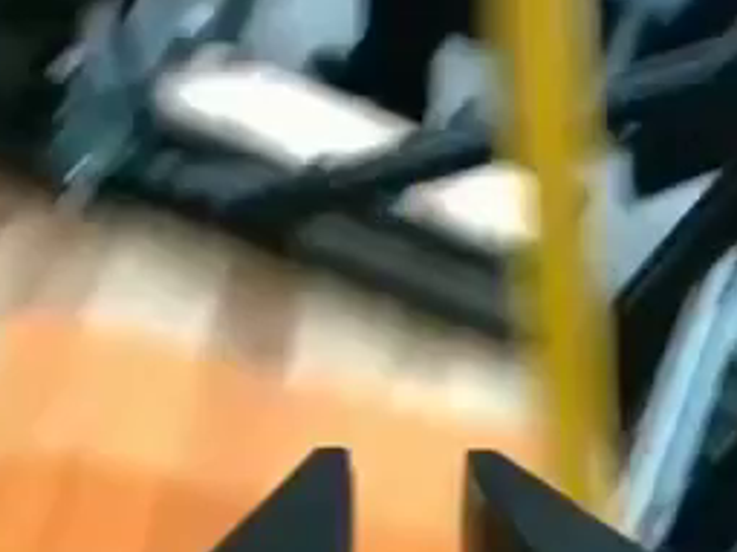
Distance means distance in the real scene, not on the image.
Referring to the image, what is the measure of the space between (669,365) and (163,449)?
10.43 inches

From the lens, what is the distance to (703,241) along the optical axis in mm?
481

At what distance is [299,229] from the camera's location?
0.506 m

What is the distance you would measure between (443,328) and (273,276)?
3.93 inches

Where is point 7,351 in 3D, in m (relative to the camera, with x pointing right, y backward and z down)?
(-0.126, -0.321, 0.026)

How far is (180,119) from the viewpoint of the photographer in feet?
1.689

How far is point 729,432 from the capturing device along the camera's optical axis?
0.562 metres

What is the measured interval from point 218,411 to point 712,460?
0.342 m

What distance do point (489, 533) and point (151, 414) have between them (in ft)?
0.960

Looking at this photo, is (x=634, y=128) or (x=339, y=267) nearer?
(x=634, y=128)

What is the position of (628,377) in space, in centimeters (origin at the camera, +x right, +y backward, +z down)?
(14.2, -51.6, 5.6)

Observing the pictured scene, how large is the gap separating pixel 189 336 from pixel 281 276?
0.076m

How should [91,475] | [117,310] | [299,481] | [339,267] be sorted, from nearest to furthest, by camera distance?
[299,481]
[91,475]
[117,310]
[339,267]

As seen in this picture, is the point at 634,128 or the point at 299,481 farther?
the point at 634,128

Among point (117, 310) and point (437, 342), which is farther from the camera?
point (437, 342)

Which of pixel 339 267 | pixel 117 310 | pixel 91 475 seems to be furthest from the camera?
pixel 339 267

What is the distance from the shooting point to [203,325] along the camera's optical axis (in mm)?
450

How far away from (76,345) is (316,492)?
262mm

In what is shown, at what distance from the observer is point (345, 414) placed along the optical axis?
1.290 feet

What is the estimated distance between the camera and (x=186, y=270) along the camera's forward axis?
0.474m

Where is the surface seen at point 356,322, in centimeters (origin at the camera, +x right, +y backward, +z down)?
(-0.7, -49.8, 2.5)

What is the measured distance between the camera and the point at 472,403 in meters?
0.490

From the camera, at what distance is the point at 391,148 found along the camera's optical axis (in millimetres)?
471
